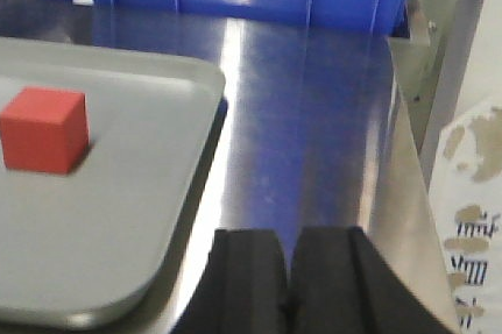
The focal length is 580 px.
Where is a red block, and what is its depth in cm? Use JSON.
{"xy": [43, 125], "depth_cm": 31.2}
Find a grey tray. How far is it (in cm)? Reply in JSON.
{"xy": [16, 246], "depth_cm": 28.2}
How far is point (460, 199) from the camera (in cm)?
90.9
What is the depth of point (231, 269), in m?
0.099
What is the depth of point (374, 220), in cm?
32.9
